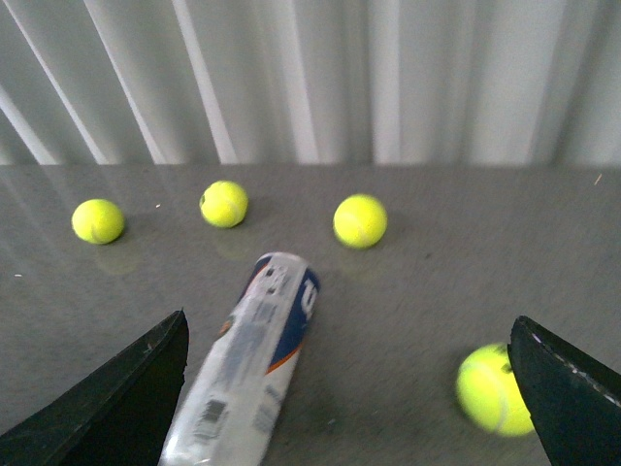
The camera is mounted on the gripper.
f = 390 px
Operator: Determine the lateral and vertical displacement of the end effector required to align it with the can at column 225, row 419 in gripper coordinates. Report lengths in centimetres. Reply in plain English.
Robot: To line the gripper up with the can at column 225, row 419 in its own frame, it should move 6.8 cm left and 17.7 cm down.
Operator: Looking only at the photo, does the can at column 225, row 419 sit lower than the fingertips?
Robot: Yes.
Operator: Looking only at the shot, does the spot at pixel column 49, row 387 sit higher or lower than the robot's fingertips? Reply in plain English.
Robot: In the shot, the spot at pixel column 49, row 387 appears lower than the robot's fingertips.
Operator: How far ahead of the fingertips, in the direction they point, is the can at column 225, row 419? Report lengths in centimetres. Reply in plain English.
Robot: Along the gripper's pointing direction, the can at column 225, row 419 lies ahead of the fingertips by 9.4 cm.
